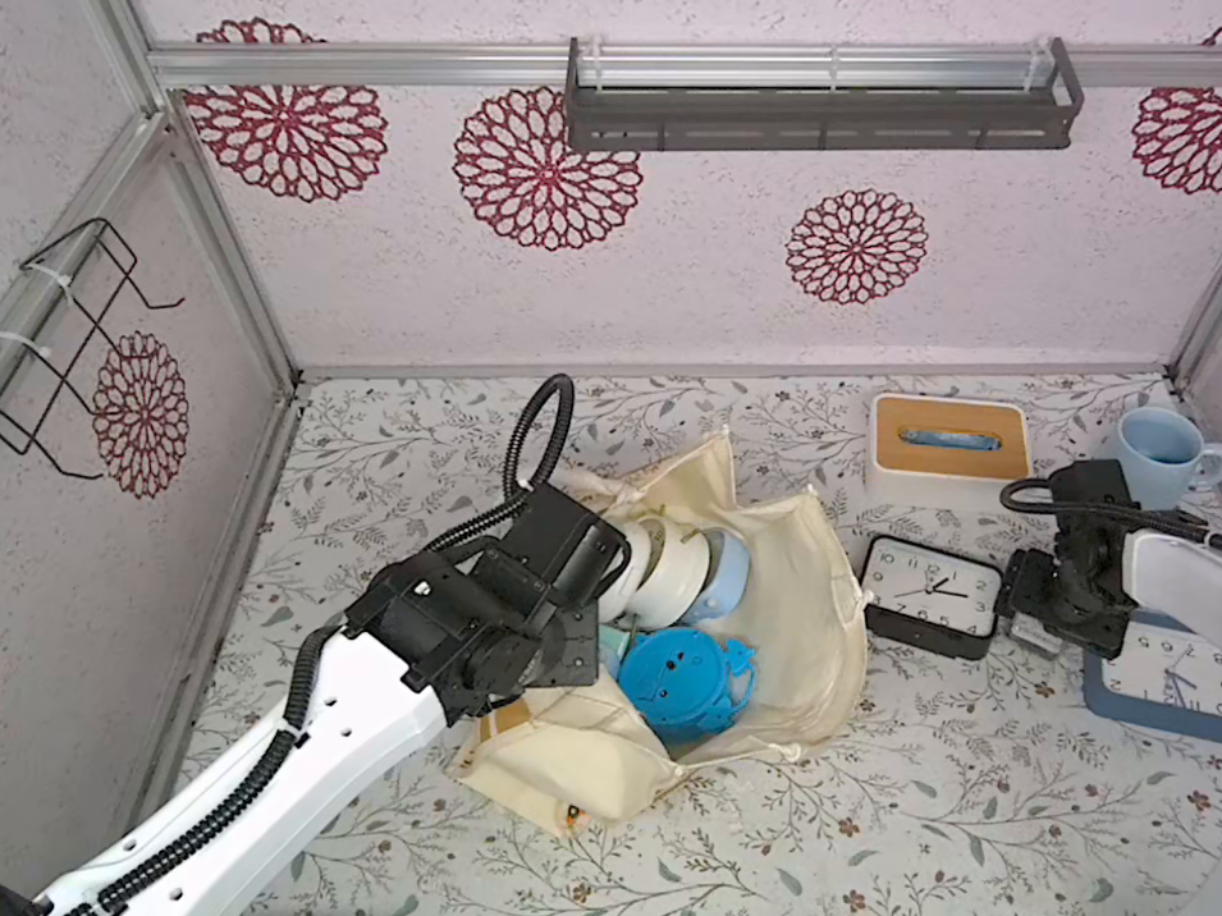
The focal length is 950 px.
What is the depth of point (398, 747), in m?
0.482
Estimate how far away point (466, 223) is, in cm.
110.4
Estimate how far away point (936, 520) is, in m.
1.091
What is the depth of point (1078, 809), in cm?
87.8
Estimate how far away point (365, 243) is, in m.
1.121
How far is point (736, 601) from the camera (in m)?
0.953
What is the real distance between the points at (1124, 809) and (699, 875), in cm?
39.7
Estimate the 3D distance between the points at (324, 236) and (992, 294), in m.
0.813
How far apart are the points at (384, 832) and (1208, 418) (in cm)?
110.0
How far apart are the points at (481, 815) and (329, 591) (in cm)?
31.4
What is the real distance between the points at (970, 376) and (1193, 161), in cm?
34.6
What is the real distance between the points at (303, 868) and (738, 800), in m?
0.393
